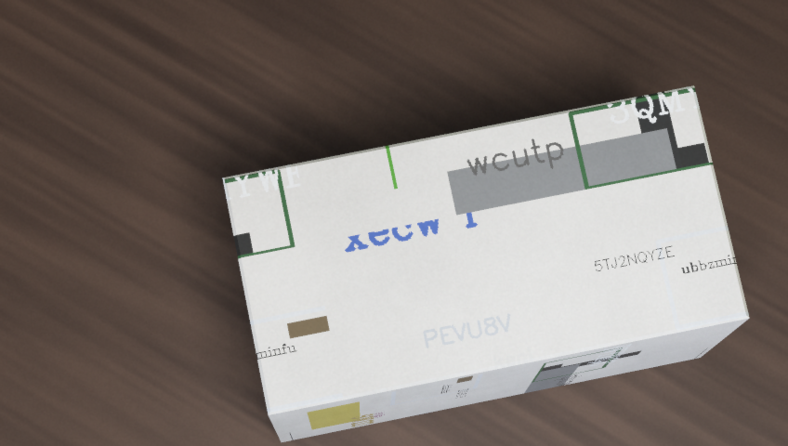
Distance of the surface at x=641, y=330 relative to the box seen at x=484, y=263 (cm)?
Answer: about 4.1 cm
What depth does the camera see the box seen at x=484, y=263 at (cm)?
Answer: about 50.5 cm
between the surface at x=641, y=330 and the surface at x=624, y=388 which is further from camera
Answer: the surface at x=624, y=388
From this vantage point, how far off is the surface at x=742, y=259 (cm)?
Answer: about 58.5 cm
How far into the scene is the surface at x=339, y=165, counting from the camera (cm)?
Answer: about 50.9 cm
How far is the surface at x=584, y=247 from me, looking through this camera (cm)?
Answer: about 50.6 cm
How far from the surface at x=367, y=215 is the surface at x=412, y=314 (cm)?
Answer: about 2.7 cm
